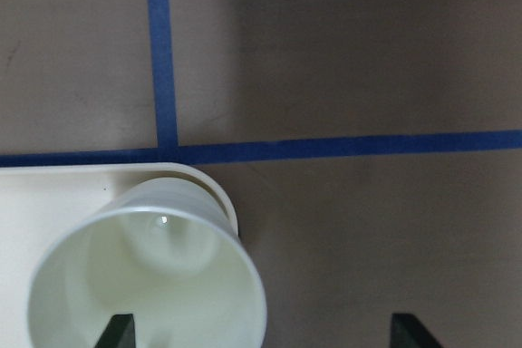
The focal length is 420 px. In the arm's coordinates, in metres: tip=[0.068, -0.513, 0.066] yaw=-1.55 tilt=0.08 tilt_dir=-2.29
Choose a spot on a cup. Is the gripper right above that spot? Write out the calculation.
Cup: pixel (160, 256)
Where the gripper would land: (250, 258)
Gap right in the picture ≈ -0.047 m
Gap up in the picture ≈ 0.004 m
Picture right, in the arm's axes = (cos(yaw), sin(yaw)) = (cos(-1.55), sin(-1.55)) = (0.021, -1.000)
Picture up, in the arm's axes = (-sin(yaw), cos(yaw)) = (1.000, 0.021)
Move = gap right · picture right + gap up · picture up = -0.047 · (0.021, -1.000) + 0.004 · (1.000, 0.021) = (0.003, 0.047) m
Target = tip + move = (0.068, -0.513) + (0.003, 0.047) = (0.071, -0.466) m
Distance to move = √(0.003² + 0.047²) = 0.047 m
Lined up (within 0.02 m)? 0.047 ≥ 0.02, so no
